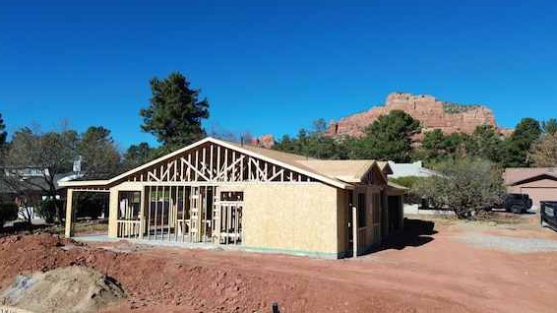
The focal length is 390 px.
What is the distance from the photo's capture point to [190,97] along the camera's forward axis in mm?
46220

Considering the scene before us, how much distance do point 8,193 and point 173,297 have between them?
28.3 meters

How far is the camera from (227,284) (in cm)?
917

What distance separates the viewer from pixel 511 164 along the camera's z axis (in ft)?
178

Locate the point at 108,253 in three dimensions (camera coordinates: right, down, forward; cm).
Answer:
(-534, 305, 1243)

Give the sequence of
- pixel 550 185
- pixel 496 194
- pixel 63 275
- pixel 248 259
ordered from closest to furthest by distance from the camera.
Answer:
pixel 63 275, pixel 248 259, pixel 496 194, pixel 550 185

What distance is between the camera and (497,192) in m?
26.2

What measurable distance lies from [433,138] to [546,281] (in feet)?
164

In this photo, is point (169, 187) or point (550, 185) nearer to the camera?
point (169, 187)

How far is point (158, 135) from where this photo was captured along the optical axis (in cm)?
4498

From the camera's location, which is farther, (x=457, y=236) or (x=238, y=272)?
(x=457, y=236)

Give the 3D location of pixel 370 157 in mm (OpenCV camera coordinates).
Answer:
(11410, 183, 48971)

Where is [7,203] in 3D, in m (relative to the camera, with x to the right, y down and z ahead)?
(-15.60, 2.69, 22.69)

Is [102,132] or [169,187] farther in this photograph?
[102,132]

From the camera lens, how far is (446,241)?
58.9ft

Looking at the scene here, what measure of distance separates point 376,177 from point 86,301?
42.1 ft

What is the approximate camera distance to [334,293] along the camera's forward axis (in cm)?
831

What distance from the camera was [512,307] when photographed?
27.4 feet

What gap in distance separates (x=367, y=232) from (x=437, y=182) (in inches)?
562

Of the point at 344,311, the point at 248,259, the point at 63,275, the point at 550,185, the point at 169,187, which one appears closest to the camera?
the point at 344,311

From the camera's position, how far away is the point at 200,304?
847 cm

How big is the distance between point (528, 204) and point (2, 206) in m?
38.1

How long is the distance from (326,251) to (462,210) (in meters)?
18.2
